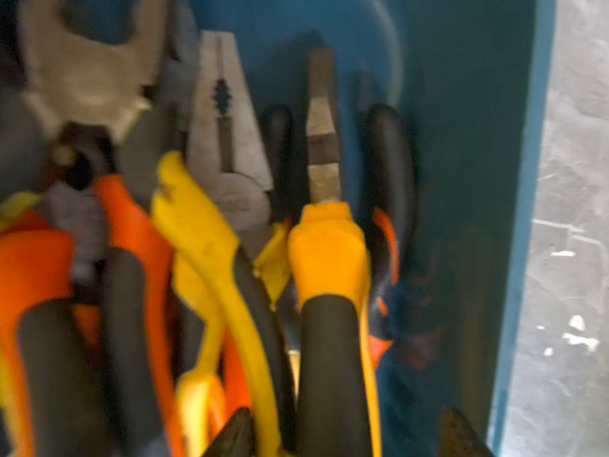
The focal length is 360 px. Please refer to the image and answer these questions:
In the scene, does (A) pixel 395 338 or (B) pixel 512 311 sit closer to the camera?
(B) pixel 512 311

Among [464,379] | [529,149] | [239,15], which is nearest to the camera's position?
[529,149]

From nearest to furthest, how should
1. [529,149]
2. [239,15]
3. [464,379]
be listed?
[529,149]
[464,379]
[239,15]

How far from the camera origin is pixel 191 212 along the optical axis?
0.286ft

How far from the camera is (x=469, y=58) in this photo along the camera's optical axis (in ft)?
0.32

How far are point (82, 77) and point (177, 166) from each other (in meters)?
0.03

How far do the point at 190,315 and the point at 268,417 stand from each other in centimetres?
3.8

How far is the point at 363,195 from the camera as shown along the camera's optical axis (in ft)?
0.46

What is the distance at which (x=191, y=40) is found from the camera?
11.3 cm

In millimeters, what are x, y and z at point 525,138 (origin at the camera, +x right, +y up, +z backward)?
(54, 21, -82)

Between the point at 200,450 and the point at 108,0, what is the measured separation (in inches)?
5.30

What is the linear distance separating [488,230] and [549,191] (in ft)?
0.30

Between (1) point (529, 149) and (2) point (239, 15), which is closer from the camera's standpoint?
(1) point (529, 149)

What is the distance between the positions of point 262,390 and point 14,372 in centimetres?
5.6

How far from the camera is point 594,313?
0.570 ft

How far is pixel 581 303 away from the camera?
0.17 meters

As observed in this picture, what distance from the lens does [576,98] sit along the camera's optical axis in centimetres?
15.1

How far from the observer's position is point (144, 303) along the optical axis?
102mm

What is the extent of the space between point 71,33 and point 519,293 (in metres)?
0.13

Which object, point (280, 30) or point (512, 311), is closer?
point (512, 311)

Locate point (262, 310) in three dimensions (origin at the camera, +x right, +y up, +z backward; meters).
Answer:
(-0.009, -0.018, -0.087)

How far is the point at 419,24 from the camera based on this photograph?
11.8 centimetres

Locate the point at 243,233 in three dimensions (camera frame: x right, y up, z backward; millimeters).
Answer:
(-17, -1, -106)
